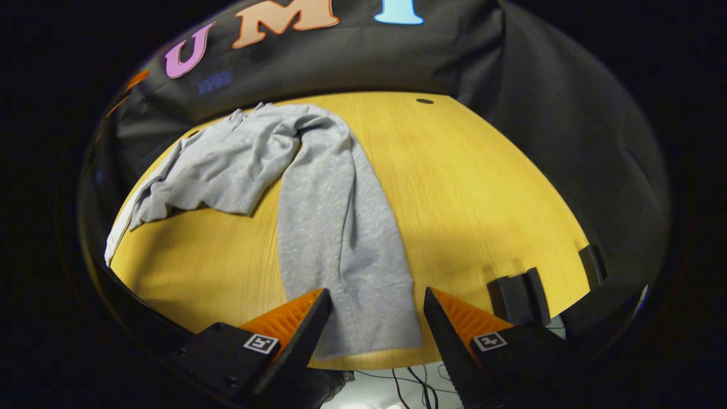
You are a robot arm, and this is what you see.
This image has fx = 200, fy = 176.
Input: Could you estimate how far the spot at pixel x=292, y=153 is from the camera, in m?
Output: 0.262 m
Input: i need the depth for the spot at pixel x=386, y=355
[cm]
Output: 10.3 cm
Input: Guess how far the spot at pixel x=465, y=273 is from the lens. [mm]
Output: 148 mm
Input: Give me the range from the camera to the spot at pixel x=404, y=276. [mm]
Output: 146 mm
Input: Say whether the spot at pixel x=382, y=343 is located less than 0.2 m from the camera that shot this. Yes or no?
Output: yes
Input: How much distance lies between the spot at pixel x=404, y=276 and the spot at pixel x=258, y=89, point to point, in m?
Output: 0.815 m
